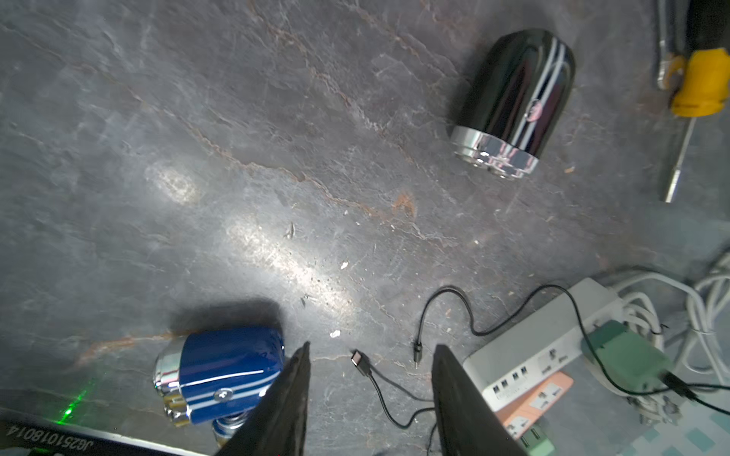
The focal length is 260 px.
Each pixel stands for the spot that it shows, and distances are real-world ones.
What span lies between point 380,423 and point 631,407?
514mm

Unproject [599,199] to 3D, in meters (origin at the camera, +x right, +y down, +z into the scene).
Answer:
(0.203, -0.018, 0.223)

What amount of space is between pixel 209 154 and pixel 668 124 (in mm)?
343

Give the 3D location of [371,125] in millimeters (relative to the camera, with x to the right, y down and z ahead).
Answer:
(2, -52, 148)

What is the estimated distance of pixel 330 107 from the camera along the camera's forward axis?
0.14 meters

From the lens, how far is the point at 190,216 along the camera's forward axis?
14.1 centimetres

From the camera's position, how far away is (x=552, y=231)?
0.22m

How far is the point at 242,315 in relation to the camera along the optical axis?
174 millimetres

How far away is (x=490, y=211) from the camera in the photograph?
19.5 centimetres

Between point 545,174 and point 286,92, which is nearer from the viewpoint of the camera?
point 286,92

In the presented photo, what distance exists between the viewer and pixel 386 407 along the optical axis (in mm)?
255

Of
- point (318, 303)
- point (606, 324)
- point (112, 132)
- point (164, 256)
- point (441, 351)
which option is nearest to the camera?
point (441, 351)

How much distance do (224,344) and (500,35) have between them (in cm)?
23.9

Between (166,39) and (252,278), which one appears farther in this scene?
(252,278)

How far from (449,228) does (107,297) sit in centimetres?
21.9

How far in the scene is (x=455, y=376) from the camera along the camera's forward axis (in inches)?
3.08

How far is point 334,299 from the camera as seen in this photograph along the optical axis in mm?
189

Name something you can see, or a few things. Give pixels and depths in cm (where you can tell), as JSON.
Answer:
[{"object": "loose black cable", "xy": [357, 360]}, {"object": "bench", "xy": [198, 158], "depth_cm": 13.2}]
